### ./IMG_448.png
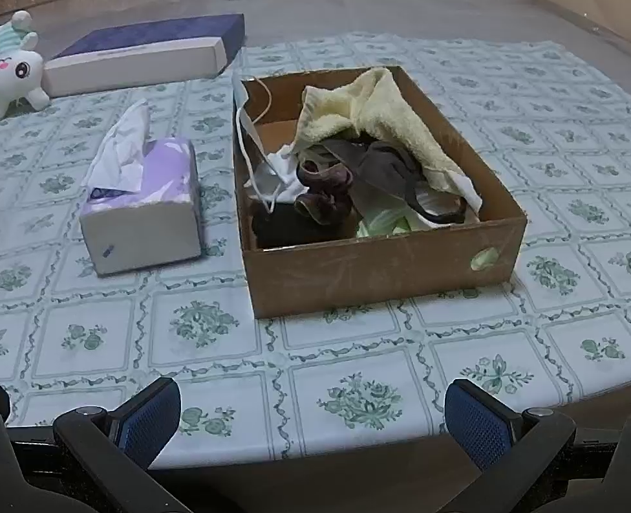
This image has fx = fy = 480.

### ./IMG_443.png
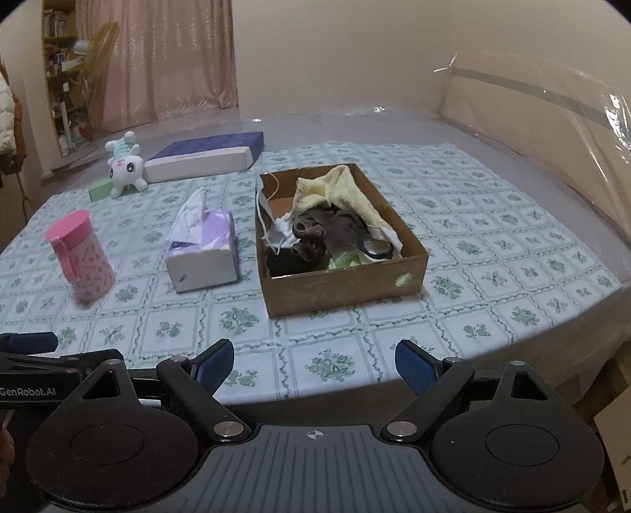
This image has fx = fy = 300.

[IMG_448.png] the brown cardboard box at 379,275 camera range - 351 mm
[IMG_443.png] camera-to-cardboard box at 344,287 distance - 360 mm
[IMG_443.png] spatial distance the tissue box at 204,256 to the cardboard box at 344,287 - 192 mm
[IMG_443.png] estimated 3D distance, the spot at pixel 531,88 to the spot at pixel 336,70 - 1009 mm
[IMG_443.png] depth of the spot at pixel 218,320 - 368 mm
